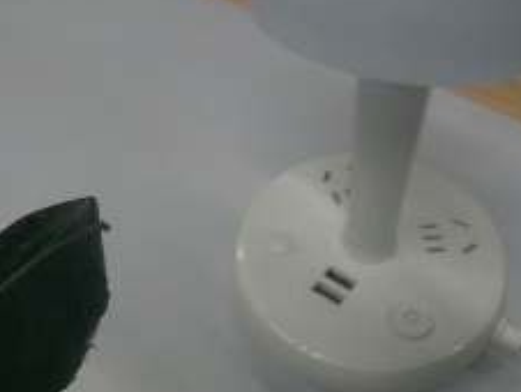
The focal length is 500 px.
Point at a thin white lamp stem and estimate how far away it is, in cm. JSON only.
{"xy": [390, 102], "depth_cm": 15.4}
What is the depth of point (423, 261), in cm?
21.1
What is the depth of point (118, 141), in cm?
30.6
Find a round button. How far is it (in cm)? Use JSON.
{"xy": [411, 317], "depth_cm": 19.2}
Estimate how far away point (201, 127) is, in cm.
31.4
